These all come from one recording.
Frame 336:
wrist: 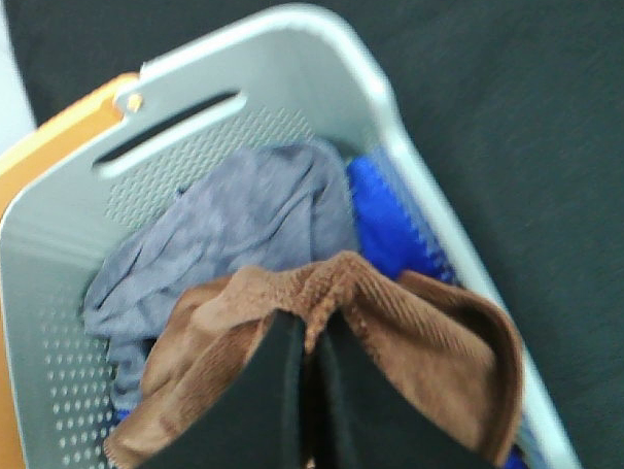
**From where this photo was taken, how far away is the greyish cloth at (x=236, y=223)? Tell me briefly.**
Depth: 40.7cm.

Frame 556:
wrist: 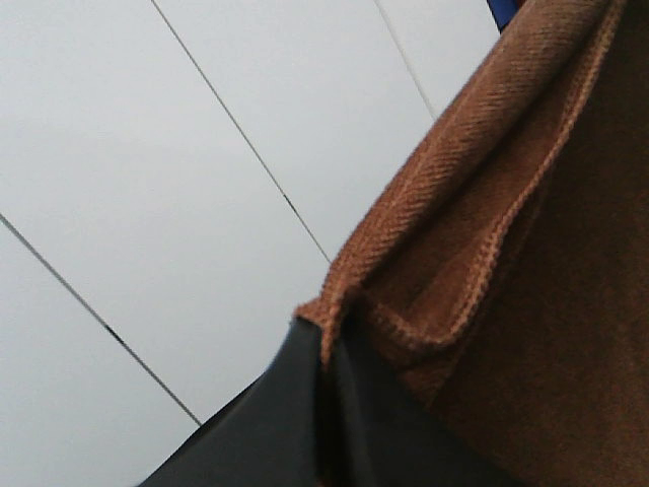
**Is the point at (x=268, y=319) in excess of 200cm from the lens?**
No.

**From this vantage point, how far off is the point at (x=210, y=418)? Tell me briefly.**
97.6cm.

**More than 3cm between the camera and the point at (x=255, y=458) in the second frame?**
Yes.

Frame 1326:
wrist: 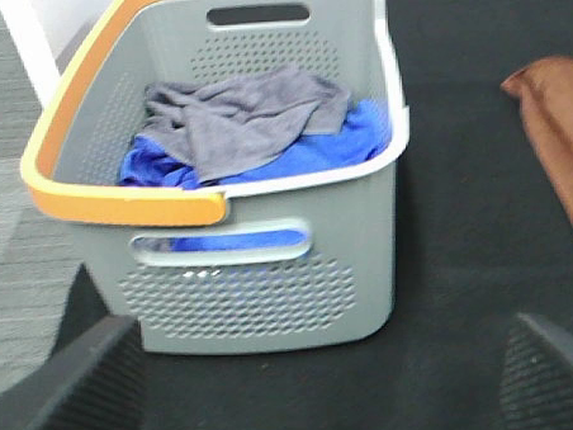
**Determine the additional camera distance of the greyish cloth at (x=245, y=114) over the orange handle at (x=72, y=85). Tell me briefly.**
That's about 18.8cm.

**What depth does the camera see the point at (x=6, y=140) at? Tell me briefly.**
It's 212.3cm away.

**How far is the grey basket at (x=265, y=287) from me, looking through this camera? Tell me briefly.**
45.6cm or so.

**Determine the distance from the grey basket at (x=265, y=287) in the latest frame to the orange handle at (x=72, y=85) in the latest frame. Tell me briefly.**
The distance is about 22.7cm.

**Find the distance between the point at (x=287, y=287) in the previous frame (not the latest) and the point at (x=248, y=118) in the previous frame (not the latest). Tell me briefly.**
~33.8cm

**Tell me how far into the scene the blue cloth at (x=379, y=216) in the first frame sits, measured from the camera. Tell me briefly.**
Roughly 39.0cm from the viewpoint.

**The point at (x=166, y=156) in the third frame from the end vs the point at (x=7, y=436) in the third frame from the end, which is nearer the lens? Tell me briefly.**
The nearer one is the point at (x=7, y=436) in the third frame from the end.

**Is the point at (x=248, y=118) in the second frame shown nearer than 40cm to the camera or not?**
No.

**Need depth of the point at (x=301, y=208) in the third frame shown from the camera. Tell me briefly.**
It's roughly 40.0cm from the lens.

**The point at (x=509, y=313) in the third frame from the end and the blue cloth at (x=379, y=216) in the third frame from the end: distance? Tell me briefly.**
Best guess: 12.8cm.

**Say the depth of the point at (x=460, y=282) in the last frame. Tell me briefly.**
Maybe 54.9cm.

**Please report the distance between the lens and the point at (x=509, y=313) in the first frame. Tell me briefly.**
Roughly 40.6cm from the viewpoint.

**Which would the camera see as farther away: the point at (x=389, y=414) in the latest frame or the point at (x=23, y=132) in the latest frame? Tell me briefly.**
My answer is the point at (x=23, y=132) in the latest frame.

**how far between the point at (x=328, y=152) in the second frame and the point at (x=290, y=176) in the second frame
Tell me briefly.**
It's about 9.1cm.

